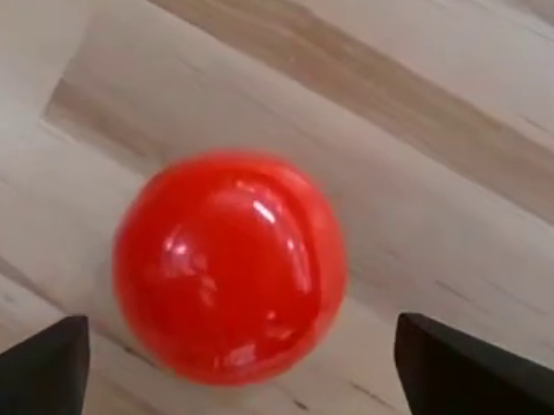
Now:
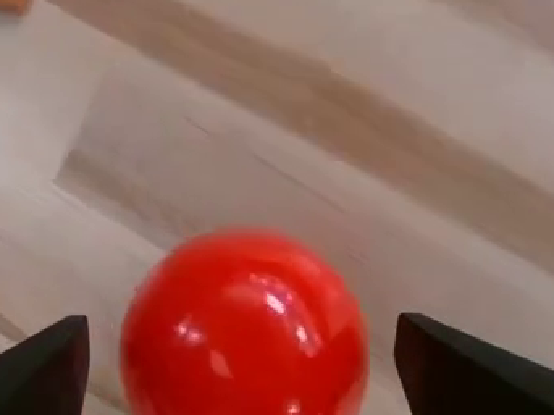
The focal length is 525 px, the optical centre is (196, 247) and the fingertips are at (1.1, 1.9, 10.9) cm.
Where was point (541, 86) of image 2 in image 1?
[504, 31]
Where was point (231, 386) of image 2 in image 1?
[220, 291]
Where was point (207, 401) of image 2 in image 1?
[197, 305]
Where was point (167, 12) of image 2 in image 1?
out of view
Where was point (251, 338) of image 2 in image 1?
[240, 245]
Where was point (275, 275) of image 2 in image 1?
[265, 185]
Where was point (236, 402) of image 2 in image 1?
[224, 306]
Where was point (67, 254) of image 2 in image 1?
[54, 187]
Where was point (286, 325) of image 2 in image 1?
[275, 232]
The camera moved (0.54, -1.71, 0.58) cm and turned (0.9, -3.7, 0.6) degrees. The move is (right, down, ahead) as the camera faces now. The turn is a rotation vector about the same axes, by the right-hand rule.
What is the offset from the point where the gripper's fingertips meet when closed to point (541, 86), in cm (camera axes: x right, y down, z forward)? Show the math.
Same point in image 1: (504, 31)
Lens distortion: small
Without the rotation = (504, 31) rotated by (-0.9, 3.7, -0.6) degrees = (547, 28)
Disparity in y = 28 − 86 = -58 px
Pixels from centre = 28 − 247 = -219 px
Depth = (focal length × move down − pixels from centre × move ahead) / disparity = (525 × (-1.71) − (-219) × 0.58) / (-58) = (-897.75 − (-127.02)) / (-58) = -770.73 / (-58) = 13.3 cm
Right of the camera ≈ 8.9 cm
Down from the camera ≈ -4.1 cm
Offset = (right, down, depth) − fingertips = (8.9, -4.1, 13.3) − (1.1, 1.9, 10.9) = (7.8, -6.0, 2.4) cm
Would closing now pinch that exact spot? no
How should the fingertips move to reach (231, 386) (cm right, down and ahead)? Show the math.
Same point in image 1: (220, 291)
Lens distortion: small
Without the rotation = (220, 291) rotated by (-0.9, 3.7, -0.6) degrees = (255, 299)
Disparity in y = 299 − 386 = -87 px
Pixels from centre = 299 − 247 = 52 px
Depth = (focal length × move down − pixels from centre × move ahead) / disparity = (525 × (-1.71) − 52 × 0.58) / (-87) = (-897.75 − 30.16) / (-87) = -927.91 / (-87) = 10.7 cm
Right of the camera = (x − centre x) × depth / focal length = (231 − 196) × 10.7 / 525 = 0.7 cm
Down from the camera = (y − centre y) × depth / focal length = (386 − 247) × 10.7 / 525 = 2.8 cm
Offset = (right, down, depth) − fingertips = (0.7, 2.8, 10.7) − (1.1, 1.9, 10.9) = (-0.4, 0.9, -0.2) cm
Would closing now pinch that exact spot? yes
